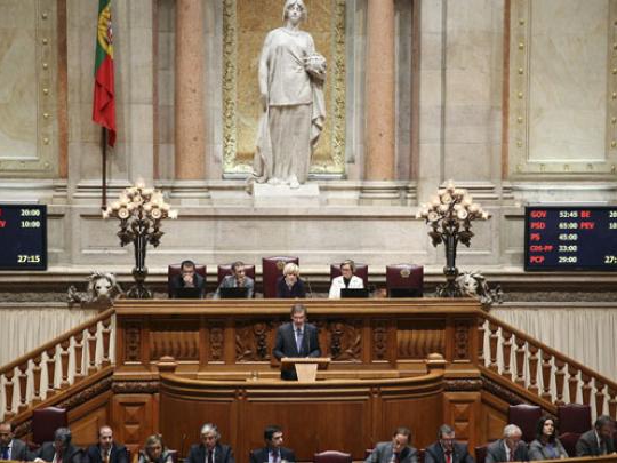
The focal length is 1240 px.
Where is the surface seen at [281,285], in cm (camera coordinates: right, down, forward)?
(-29, 58, 1336)

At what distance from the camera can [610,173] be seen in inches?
658

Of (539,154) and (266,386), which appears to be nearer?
(266,386)

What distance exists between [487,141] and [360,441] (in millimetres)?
5655

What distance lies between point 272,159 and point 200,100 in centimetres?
135

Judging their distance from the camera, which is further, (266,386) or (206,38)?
(206,38)

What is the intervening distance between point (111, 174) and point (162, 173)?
1.05 meters

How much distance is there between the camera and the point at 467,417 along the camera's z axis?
12.6 metres

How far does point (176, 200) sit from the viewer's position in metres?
16.4

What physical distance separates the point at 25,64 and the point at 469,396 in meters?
7.60

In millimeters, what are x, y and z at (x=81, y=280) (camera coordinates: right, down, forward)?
(-2794, 605, 15217)

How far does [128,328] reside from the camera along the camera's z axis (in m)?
12.5

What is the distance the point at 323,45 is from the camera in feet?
55.6

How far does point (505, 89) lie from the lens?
1660cm

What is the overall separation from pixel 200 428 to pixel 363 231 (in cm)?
478

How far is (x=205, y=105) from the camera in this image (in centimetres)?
1661

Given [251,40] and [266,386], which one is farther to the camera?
[251,40]

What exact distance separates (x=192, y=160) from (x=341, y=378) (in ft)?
17.3

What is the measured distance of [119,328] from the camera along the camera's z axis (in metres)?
12.5

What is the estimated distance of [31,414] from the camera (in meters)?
12.5

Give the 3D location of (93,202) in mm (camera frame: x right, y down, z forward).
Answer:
(-2728, -362, 15647)
